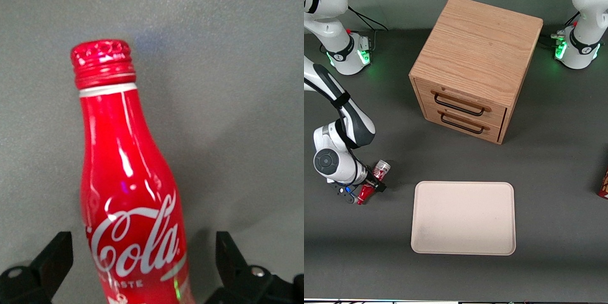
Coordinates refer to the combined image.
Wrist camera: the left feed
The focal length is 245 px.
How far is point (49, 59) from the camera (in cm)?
13.3
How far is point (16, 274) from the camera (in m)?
0.095
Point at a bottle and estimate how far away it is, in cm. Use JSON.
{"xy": [128, 215], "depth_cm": 10.0}
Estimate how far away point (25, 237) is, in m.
0.156
